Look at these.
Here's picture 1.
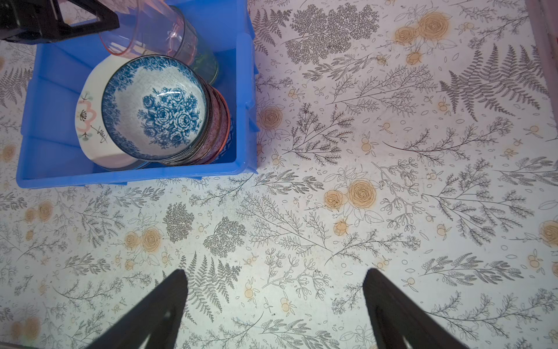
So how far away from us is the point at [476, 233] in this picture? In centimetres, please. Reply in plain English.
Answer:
The point at [476, 233] lies at roughly 25.3 cm from the camera.
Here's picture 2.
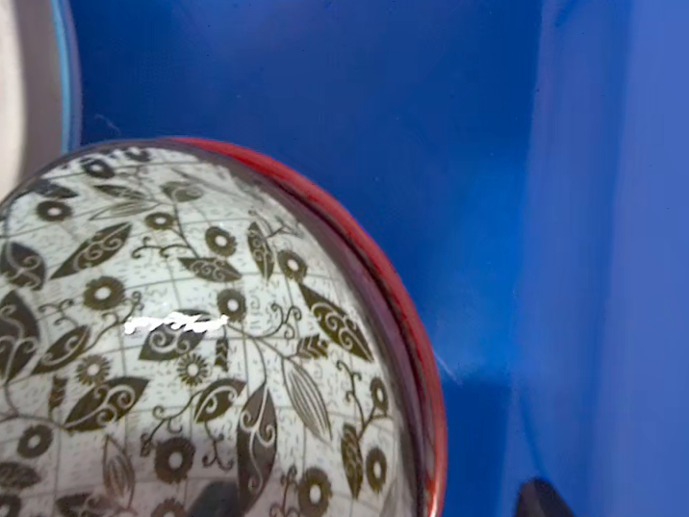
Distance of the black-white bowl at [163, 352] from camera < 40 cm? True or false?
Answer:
True.
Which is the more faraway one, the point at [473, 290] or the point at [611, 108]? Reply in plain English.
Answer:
Between the point at [473, 290] and the point at [611, 108], the more distant from the lens is the point at [473, 290].
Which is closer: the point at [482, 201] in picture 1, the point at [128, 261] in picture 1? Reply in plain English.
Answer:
Comparing how far the point at [482, 201] in picture 1 and the point at [128, 261] in picture 1 are from the camera, the nearer is the point at [482, 201] in picture 1.
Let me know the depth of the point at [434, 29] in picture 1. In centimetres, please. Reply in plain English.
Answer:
Along the camera's viewing axis, the point at [434, 29] in picture 1 is 29.9 cm out.
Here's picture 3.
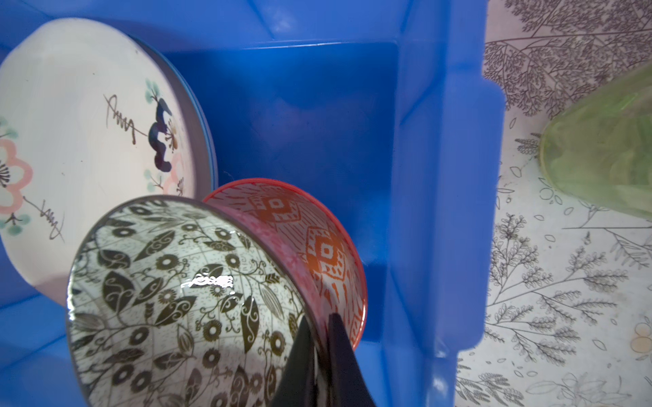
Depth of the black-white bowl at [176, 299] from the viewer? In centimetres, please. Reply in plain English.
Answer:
The image puts the black-white bowl at [176, 299] at a depth of 13.2 cm.
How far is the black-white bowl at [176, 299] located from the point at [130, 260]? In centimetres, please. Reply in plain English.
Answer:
The 3D distance between the black-white bowl at [176, 299] and the point at [130, 260] comes to 3.4 cm.
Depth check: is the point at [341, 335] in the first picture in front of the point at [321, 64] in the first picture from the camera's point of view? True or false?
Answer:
True.
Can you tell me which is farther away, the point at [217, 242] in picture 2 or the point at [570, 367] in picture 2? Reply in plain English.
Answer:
Checking the point at [217, 242] in picture 2 against the point at [570, 367] in picture 2, the farther from the camera turns out to be the point at [217, 242] in picture 2.
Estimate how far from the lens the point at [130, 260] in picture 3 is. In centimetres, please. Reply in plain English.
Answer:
Seen from the camera, the point at [130, 260] in picture 3 lies at a depth of 11.3 cm.
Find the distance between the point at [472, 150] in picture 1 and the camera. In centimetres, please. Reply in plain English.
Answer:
From the lens, the point at [472, 150] in picture 1 is about 26.7 cm away.
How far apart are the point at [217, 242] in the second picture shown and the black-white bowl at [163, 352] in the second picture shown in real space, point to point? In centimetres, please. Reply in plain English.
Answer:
Straight-line distance, the point at [217, 242] in the second picture shown to the black-white bowl at [163, 352] in the second picture shown: 3.5 cm.
